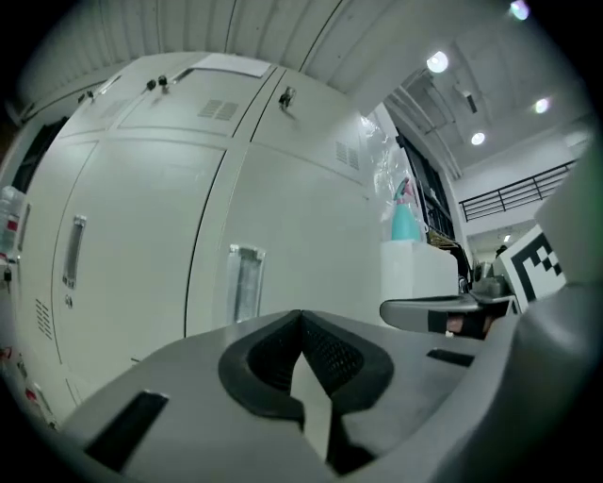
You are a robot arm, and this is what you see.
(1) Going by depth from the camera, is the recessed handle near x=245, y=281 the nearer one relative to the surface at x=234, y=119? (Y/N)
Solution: Y.
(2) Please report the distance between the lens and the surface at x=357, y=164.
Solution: Close to 28.5 cm.
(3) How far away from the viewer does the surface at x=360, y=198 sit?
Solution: The surface at x=360, y=198 sits about 26.5 cm away.
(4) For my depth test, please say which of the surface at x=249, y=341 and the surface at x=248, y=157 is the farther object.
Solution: Probably the surface at x=248, y=157.
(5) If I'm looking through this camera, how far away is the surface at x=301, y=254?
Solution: It's roughly 19.1 cm from the lens.
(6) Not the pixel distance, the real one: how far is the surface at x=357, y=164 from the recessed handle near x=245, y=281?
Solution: Around 31.8 cm.
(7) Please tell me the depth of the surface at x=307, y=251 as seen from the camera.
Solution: Estimated at 19.5 cm.
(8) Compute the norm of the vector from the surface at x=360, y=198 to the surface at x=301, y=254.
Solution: roughly 17.2 cm
